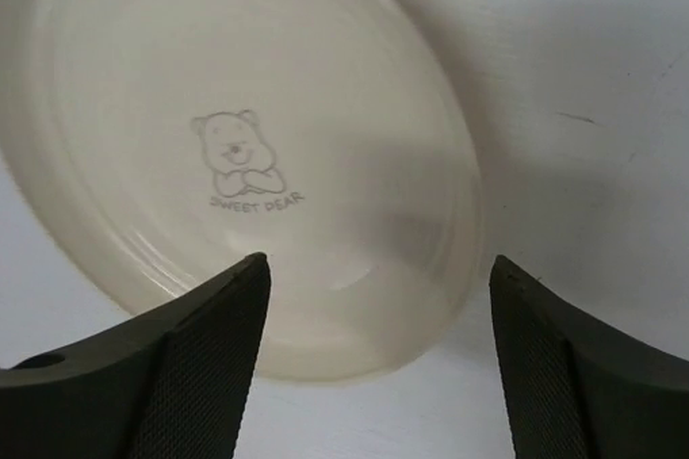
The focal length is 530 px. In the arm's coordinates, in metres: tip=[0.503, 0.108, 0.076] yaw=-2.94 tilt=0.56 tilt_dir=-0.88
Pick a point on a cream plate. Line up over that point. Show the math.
Cream plate: at (209, 92)
Going straight down, the gripper lands at: (429, 193)
Error right in the picture ≈ -0.091 m
Error up in the picture ≈ 0.033 m
Picture right, in the arm's axes = (cos(yaw), sin(yaw)) = (cos(-2.94), sin(-2.94)) = (-0.980, -0.200)
Picture up, in the arm's axes = (-sin(yaw), cos(yaw)) = (0.200, -0.980)
Move = error right × picture right + error up × picture up = -0.091 × (-0.980, -0.200) + 0.033 × (0.200, -0.980) = (0.096, -0.014) m
Goal = tip + move = (0.503, 0.108) + (0.096, -0.014) = (0.599, 0.094) m
Length of the move = √(0.096² + (-0.014)²) = 0.097 m
Lined up before moving (within 0.02 m)? 0.097 ≥ 0.02, so no
